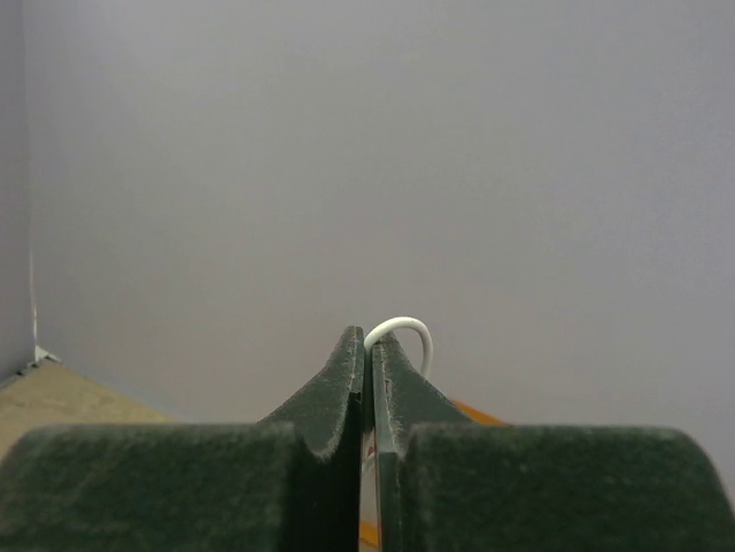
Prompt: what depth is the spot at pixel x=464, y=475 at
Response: 3.2 cm.

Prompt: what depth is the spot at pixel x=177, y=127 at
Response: 70.2 cm.

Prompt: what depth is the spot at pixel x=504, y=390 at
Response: 67.6 cm.

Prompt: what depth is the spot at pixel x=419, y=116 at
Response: 59.0 cm.

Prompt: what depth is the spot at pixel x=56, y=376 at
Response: 91.2 cm.

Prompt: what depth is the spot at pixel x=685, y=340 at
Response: 57.7 cm.

